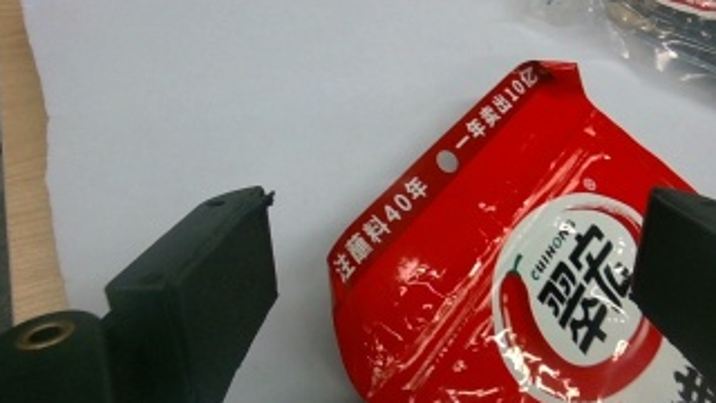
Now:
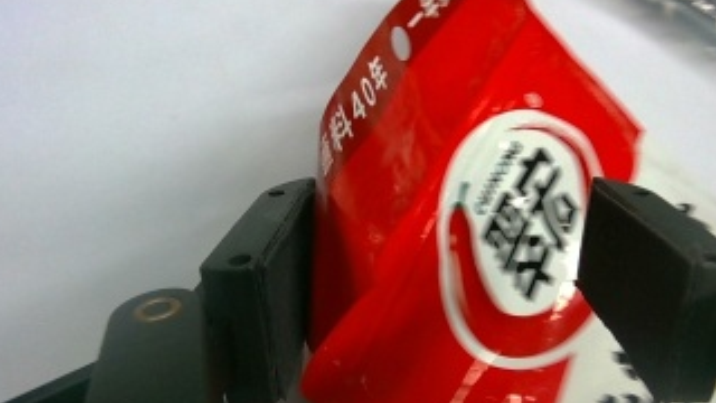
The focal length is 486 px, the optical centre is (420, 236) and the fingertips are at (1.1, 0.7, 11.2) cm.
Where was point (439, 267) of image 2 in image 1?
[492, 317]
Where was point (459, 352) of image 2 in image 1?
[514, 389]
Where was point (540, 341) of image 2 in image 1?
[592, 389]
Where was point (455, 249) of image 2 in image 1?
[506, 306]
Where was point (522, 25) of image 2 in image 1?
[581, 120]
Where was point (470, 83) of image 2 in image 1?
[523, 178]
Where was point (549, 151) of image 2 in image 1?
[603, 227]
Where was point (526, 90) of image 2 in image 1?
[583, 176]
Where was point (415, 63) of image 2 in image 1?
[460, 174]
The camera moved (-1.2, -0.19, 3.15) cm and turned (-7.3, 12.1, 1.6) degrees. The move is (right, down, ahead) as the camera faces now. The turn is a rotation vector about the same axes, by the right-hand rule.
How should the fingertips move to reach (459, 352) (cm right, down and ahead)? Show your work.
Same point in image 1: (514, 389)
Lens distortion: small
Without the rotation = (514, 389) rotated by (7.3, -12.1, -1.6) degrees = (412, 320)
Disparity in x = 412 - 459 = -47 px
Pixels from centre = 412 - 420 = -8 px
Depth = (focal length · move right - pixels from centre · move ahead) / disparity = (486 · (-1.2) - (-8) · 3.15) / (-47) = (-583.2 - (-25.2)) / (-47) = -558 / (-47) = 11.9 cm
Right of the camera = (x - centre x) · depth / focal length = (459 - 420) · 11.9 / 486 = 1.0 cm
Down from the camera = (y - centre y) · depth / focal length = (352 - 236) · 11.9 / 486 = 2.8 cm
From the fingertips = (right, down, depth) - fingertips = (1.0, 2.8, 11.9) - (1.1, 0.7, 11.2) = (-0.1, 2.1, 0.7) cm
Between the fingers? no
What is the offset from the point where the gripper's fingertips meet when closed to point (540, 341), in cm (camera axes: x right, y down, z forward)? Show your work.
Same point in image 1: (592, 389)
Lens distortion: small
Without the rotation = (592, 389) rotated by (7.3, -12.1, -1.6) degrees = (483, 314)
Disparity in x = 483 - 540 = -57 px
Pixels from centre = 483 - 420 = 63 px
Depth = (focal length · move right - pixels from centre · move ahead) / disparity = (486 · (-1.2) - 63 · 3.15) / (-57) = (-583.2 - 198.45) / (-57) = -781.65 / (-57) = 13.7 cm
Right of the camera = (x - centre x) · depth / focal length = (540 - 420) · 13.7 / 486 = 3.4 cm
Down from the camera = (y - centre y) · depth / focal length = (341 - 236) · 13.7 / 486 = 3.0 cm
From the fingertips = (right, down, depth) - fingertips = (3.4, 3.0, 13.7) - (1.1, 0.7, 11.2) = (2.3, 2.3, 2.5) cm
Between the fingers? no
